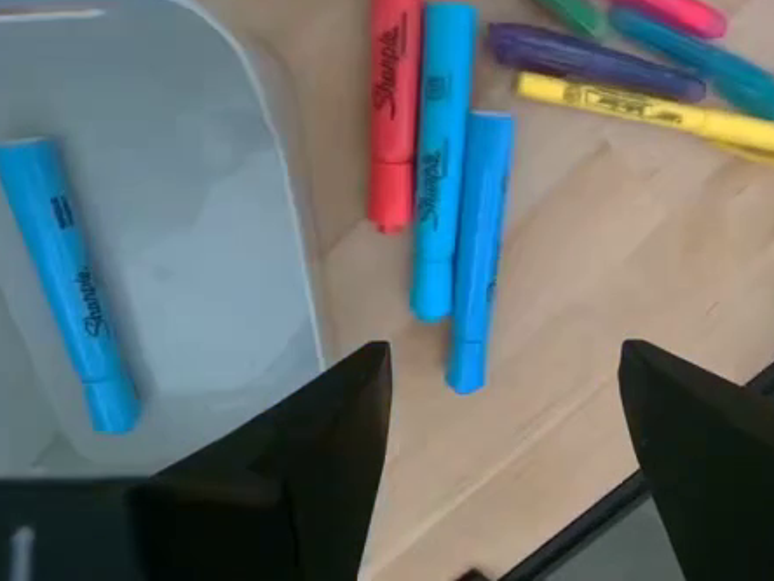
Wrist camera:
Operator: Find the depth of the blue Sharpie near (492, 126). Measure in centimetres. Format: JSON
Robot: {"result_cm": 20}
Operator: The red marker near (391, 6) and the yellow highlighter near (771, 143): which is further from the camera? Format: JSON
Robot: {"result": "yellow highlighter"}
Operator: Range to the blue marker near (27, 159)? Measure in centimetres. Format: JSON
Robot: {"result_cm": 19}
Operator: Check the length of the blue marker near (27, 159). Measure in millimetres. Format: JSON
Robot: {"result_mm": 119}
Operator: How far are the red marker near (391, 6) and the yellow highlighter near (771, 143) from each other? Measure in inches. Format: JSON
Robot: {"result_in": 6}
